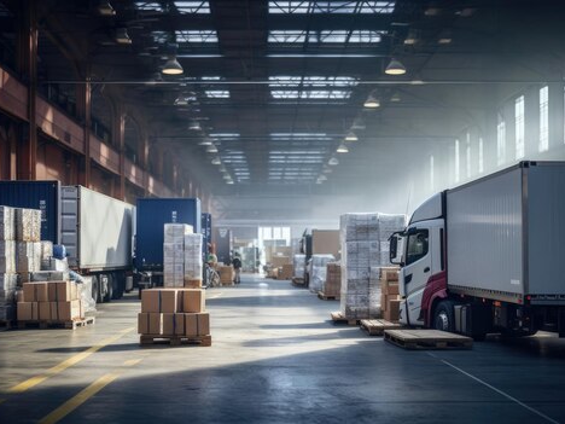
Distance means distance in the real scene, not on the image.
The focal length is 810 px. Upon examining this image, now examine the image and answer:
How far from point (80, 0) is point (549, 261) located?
61.5ft

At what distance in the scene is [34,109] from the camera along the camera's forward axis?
1012 inches

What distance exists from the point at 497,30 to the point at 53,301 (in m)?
18.6

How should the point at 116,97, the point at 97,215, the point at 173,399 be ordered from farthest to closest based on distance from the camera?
the point at 116,97 > the point at 97,215 > the point at 173,399

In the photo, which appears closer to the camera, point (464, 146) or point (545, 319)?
point (545, 319)

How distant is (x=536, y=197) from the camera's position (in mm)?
11971

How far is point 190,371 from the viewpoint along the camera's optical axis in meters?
10.8

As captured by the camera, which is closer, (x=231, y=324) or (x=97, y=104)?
(x=231, y=324)

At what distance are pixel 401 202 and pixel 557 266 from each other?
55.4m

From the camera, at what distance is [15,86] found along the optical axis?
79.7ft

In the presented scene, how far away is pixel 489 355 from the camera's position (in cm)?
1254

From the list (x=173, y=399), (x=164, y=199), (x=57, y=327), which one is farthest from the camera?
(x=164, y=199)

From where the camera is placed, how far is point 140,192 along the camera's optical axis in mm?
48784

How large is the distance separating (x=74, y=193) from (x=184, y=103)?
12.4 metres

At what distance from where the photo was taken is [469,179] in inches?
1766

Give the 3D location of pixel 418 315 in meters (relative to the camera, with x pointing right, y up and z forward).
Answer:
(2.73, -2.08, 16.31)

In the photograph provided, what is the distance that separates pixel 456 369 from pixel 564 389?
1.87 metres

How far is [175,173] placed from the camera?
197 ft

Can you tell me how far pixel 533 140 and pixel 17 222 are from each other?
22.6 m

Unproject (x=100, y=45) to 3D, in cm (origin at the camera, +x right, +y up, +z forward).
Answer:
(-711, 652, 3160)

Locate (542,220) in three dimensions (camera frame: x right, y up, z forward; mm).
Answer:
(3822, -124, 11965)

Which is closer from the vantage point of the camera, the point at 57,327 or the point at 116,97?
the point at 57,327

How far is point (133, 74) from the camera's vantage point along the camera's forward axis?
3528 cm
